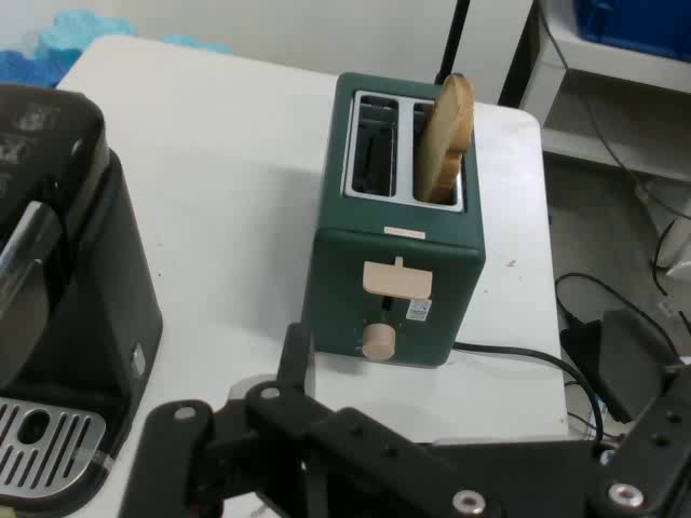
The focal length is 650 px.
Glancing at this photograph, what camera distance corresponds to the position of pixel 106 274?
0.417 m

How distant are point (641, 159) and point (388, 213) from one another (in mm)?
1091

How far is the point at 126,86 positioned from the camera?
80.8cm

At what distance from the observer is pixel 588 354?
127.1 centimetres

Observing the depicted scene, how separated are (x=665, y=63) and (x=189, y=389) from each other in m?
1.077

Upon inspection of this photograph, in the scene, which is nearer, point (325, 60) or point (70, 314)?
point (70, 314)

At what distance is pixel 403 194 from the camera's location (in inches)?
19.54

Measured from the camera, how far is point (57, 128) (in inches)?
15.17

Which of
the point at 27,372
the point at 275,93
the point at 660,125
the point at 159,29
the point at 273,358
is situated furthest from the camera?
the point at 660,125

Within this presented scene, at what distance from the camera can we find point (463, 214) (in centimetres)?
49.3

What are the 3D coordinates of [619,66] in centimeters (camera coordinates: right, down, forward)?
(50.4, -35.5, 121.8)

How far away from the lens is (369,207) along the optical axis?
19.00 inches

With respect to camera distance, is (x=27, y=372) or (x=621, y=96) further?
(x=621, y=96)

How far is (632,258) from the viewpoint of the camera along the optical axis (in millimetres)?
1498

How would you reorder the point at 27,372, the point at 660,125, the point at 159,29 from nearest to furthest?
the point at 27,372
the point at 159,29
the point at 660,125

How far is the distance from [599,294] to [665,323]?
140 millimetres

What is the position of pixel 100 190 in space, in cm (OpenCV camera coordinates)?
(-15.5, -4.3, 41.5)

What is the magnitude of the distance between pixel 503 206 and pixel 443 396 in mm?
272

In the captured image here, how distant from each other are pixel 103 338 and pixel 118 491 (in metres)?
0.116

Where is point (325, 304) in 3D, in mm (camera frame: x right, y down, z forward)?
(-17, 37, 521)

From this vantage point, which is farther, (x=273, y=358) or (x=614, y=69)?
(x=614, y=69)

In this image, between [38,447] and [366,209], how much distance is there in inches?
11.30

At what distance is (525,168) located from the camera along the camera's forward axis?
79.5 centimetres
